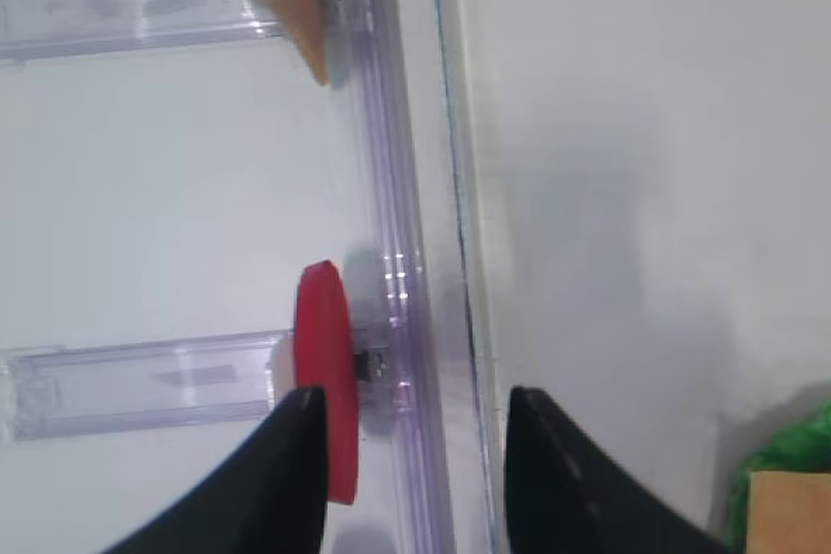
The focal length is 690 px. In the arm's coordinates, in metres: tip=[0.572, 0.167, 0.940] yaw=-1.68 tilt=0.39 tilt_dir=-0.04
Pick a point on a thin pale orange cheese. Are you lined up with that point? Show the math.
Thin pale orange cheese: at (803, 533)
Spot straight below the gripper: (423, 331)
Error right in the image ≈ 0.123 m
Error up in the image ≈ -0.062 m
Image right, in the arm's axes = (cos(yaw), sin(yaw)) = (cos(-1.68), sin(-1.68)) = (-0.109, -0.994)
Image up, in the arm's axes = (-sin(yaw), cos(yaw)) = (0.994, -0.109)
Move = error right × image right + error up × image up = 0.123 × (-0.109, -0.994) + (-0.062) × (0.994, -0.109) = (-0.075, -0.116) m
Target = tip + move = (0.572, 0.167) + (-0.075, -0.116) = (0.497, 0.051) m
Distance to move = √((-0.075)² + (-0.116)²) = 0.138 m
Lined up (within 0.02 m)? 0.138 ≥ 0.02, so no
